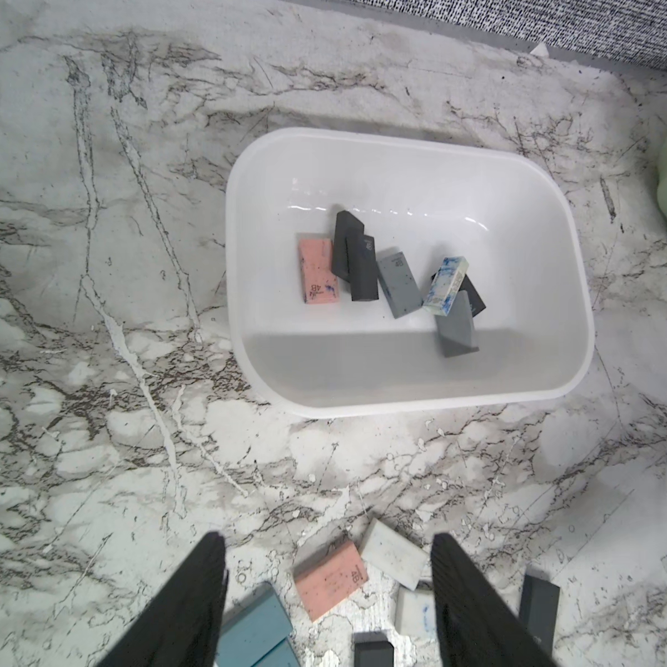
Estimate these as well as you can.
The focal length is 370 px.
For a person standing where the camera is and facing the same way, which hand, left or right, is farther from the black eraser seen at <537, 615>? left
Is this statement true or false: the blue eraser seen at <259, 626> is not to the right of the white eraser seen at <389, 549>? true
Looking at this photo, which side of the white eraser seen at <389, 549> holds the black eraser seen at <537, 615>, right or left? right
